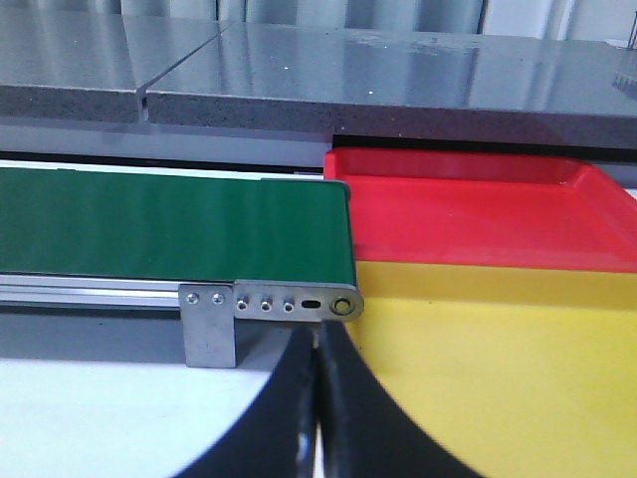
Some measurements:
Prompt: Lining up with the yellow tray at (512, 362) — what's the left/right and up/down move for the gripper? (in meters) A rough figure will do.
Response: Move 0.13 meters to the right and 0.14 meters down to align with the yellow tray at (512, 362).

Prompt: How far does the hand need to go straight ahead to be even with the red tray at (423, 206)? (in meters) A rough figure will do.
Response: 0.42 meters forward.

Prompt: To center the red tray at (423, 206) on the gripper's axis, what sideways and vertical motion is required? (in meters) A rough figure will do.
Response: To line the gripper up with the red tray at (423, 206) in its own frame, it should move 0.11 meters to the right and 0.10 meters down.

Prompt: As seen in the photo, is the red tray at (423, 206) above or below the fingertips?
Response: In the photo, the red tray at (423, 206) is above the fingertips.

